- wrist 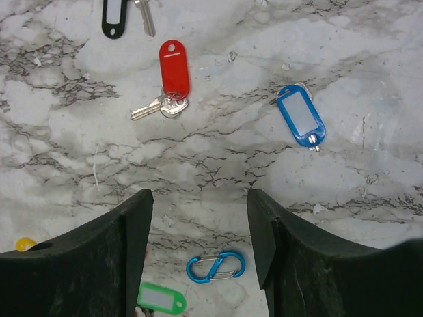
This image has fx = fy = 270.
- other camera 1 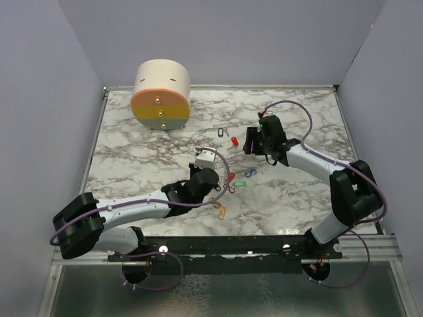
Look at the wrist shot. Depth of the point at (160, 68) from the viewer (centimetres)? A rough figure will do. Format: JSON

{"value_cm": 22}

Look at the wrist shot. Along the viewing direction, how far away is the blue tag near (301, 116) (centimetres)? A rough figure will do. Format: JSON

{"value_cm": 20}

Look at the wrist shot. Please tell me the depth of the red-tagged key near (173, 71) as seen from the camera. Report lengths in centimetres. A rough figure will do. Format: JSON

{"value_cm": 22}

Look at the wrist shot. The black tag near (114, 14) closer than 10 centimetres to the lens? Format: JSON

{"value": false}

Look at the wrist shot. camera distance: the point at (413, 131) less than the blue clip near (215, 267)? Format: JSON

{"value": true}

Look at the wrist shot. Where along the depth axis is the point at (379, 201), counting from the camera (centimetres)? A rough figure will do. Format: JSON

{"value_cm": 19}

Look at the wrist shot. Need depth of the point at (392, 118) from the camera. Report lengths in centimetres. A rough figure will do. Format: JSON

{"value_cm": 19}

